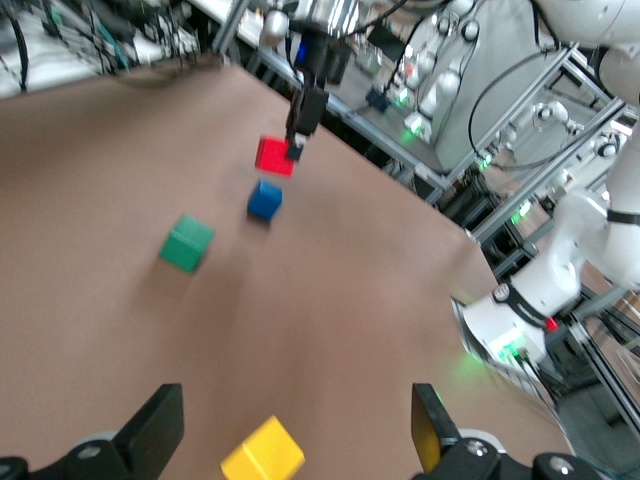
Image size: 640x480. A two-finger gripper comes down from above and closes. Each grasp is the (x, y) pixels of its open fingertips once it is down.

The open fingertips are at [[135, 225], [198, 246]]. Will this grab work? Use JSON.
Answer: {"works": false, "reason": "finger_hits_object"}

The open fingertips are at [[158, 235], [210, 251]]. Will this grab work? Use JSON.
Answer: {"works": true}

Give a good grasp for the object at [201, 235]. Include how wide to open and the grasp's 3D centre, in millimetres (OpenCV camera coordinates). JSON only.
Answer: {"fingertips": [[162, 233], [208, 260]], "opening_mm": 72, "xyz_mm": [-193, 4, 546]}

